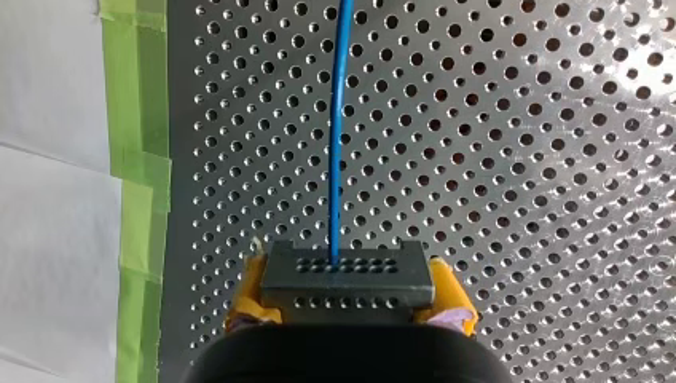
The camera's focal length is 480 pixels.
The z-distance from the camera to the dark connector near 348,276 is 118 millimetres.
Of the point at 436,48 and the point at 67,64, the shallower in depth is the point at 436,48.
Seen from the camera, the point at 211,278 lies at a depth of 408 millimetres.
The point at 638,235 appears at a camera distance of 327 millimetres.
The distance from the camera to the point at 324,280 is 117 millimetres.
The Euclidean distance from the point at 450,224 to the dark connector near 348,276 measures 243 millimetres.
